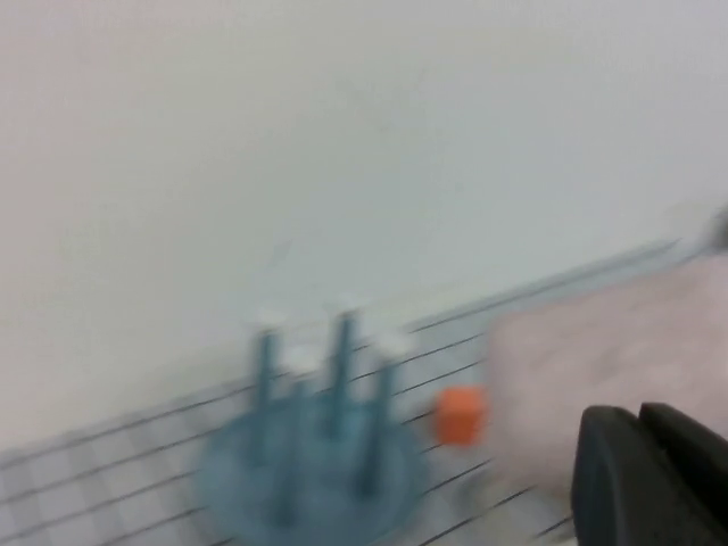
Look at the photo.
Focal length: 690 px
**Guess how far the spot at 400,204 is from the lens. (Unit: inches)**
Around 30.4 inches.

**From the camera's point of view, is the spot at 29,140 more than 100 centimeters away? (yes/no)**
no

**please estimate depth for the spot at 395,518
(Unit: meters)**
Somewhere near 0.552 meters.

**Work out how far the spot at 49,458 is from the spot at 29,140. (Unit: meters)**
Roughly 0.273 meters in a straight line.

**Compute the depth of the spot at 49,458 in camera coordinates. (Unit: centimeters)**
The spot at 49,458 sits about 60.0 centimeters away.

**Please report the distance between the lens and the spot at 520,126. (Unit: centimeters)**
I'd say 85.9 centimeters.

